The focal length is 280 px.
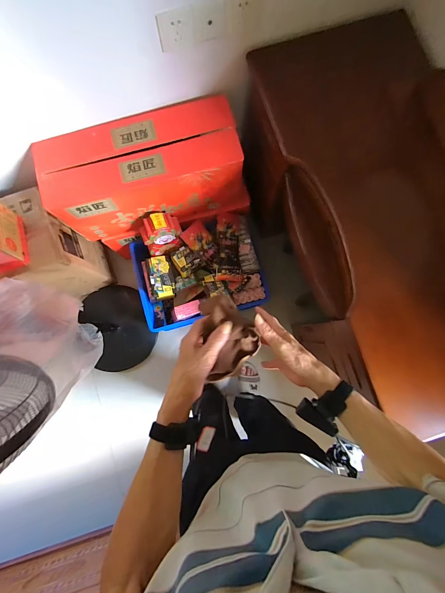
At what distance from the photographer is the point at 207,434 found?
1.415ft

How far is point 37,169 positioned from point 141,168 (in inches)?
12.41

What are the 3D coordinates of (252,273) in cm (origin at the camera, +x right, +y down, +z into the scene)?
(12.6, -9.5, 114.6)

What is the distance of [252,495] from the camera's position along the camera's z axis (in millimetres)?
332

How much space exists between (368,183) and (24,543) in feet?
6.833

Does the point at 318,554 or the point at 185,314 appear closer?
the point at 318,554

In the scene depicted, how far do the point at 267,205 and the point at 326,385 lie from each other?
3.078 feet

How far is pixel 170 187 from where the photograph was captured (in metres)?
0.911

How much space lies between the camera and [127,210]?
3.135 feet

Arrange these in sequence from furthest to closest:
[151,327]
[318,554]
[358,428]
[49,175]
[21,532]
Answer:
[21,532] > [151,327] > [49,175] > [358,428] > [318,554]

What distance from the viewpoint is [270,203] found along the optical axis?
3.928 ft

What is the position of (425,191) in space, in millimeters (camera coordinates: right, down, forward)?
(528, -273, 722)

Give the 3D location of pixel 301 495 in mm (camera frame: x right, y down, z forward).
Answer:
(90, 224, 313)

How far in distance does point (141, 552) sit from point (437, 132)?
39.62 inches

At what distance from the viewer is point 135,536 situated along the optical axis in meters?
0.336

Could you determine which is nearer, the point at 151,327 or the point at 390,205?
the point at 390,205

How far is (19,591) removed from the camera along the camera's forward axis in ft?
3.072

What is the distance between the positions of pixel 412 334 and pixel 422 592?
755 mm

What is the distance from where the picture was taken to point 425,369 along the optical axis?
0.795m

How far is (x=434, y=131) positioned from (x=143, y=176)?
785 mm

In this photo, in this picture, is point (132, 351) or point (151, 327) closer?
point (151, 327)

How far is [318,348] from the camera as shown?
100.2 centimetres

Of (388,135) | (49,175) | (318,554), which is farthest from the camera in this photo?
(49,175)
